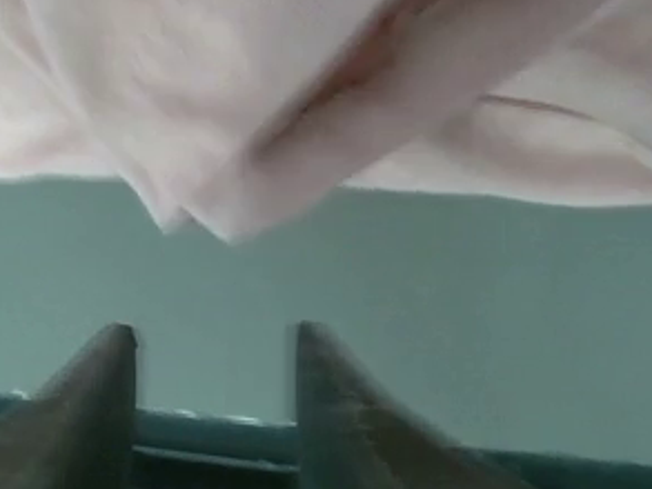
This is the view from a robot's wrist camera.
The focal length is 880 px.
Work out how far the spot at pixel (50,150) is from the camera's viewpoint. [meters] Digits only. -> 0.198
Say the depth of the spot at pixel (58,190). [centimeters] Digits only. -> 22.3
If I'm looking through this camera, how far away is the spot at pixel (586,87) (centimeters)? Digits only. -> 15.3
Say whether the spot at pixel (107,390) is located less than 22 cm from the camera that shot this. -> Yep
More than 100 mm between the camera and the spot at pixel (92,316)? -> Yep
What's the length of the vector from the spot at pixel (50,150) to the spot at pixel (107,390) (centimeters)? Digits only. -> 10.5
